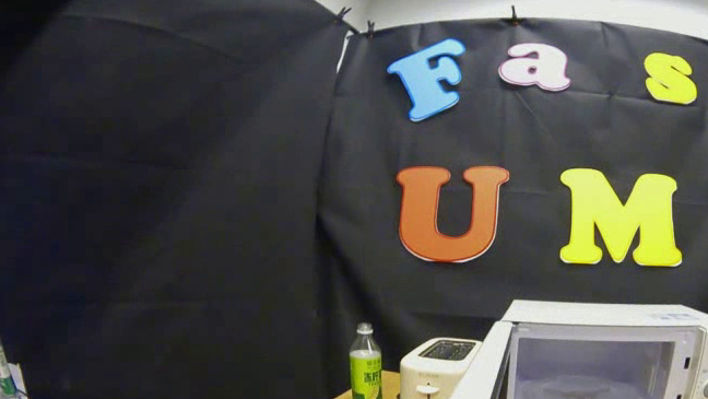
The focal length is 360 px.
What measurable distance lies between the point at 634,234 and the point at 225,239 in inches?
39.34

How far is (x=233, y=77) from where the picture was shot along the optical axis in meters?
0.876

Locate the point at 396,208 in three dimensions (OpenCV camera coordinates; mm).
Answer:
(115, 27, 954)

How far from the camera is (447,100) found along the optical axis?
998 millimetres

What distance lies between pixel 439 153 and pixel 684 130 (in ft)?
2.357

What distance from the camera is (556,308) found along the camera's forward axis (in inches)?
20.40

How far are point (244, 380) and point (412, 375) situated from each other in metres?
0.525

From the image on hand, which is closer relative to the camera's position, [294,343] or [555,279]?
[555,279]

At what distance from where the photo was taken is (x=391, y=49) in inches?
45.16

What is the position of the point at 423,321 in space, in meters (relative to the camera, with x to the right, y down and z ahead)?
(0.168, 0.354, 0.831)

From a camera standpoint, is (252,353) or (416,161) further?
(416,161)

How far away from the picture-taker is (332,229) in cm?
96.9

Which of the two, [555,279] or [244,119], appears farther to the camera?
[244,119]

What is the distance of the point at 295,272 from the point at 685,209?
1045 mm

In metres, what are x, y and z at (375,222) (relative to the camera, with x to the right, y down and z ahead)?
(0.058, 0.070, 0.946)

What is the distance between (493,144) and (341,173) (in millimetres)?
429

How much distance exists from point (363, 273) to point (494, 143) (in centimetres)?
53.4

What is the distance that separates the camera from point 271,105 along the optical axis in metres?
0.948

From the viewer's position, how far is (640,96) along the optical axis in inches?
28.75

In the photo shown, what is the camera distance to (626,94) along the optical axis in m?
0.754

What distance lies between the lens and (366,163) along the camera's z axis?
3.284ft
